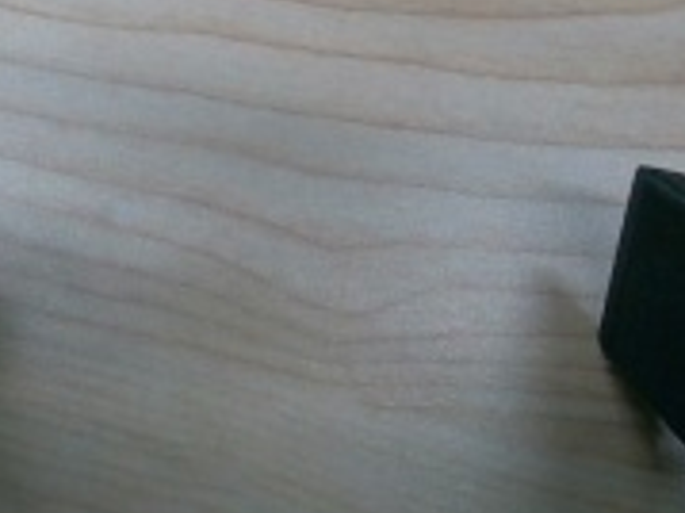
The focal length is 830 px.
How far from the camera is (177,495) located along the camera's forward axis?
0.123m

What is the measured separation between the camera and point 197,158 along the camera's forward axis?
13.4cm

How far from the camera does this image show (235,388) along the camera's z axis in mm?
128

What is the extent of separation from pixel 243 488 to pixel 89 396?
0.086 feet

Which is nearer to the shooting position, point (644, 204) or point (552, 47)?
point (644, 204)

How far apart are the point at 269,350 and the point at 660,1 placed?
0.093m

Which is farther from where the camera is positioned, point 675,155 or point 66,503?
point 675,155

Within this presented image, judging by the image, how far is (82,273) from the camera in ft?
0.417

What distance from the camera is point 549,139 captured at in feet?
0.479

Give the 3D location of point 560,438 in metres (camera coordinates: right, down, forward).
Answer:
(0.031, 0.027, 0.135)

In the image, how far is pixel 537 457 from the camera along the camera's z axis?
0.134 metres

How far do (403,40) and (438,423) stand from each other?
64 millimetres

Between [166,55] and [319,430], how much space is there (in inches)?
2.60

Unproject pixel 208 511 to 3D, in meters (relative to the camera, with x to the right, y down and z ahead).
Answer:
(-0.020, 0.037, 0.123)

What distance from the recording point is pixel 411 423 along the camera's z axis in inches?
5.17

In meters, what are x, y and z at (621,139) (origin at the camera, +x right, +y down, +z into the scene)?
(0.046, -0.020, 0.148)

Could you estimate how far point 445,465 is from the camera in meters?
0.131

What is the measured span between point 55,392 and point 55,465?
1.0cm

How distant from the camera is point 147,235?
0.428 feet

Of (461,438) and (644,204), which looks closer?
(644,204)
